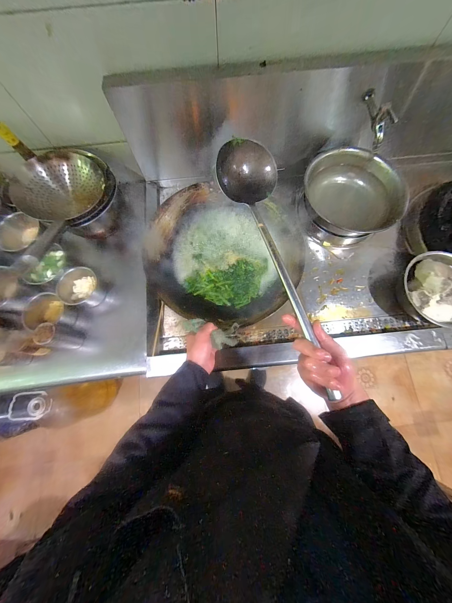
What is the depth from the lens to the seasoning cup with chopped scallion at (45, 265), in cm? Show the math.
Edges: (60, 246), (27, 283)
True size across the view ≈ 17.6 cm
Size in the image = √((60 - 27)² + (283 - 246)²) = 50 px
Focal length ≈ 210 px
Depth = focal length × true size / size in the image = 210 × 17.6 / 50 = 73.9 cm
